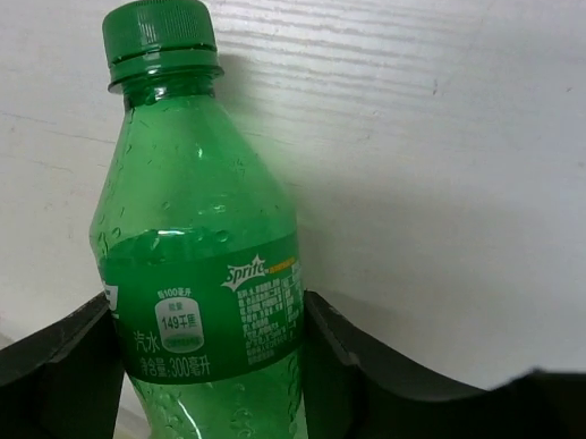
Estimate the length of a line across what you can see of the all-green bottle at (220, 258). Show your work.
Actual size ~ 5.3 cm
Opposite edges: (98, 270), (298, 251)
Apparent size = sqrt((298 - 98)**2 + (270 - 251)**2) = 201 px
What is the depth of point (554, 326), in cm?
15.0
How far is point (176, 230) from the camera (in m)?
0.103
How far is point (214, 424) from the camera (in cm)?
11.6
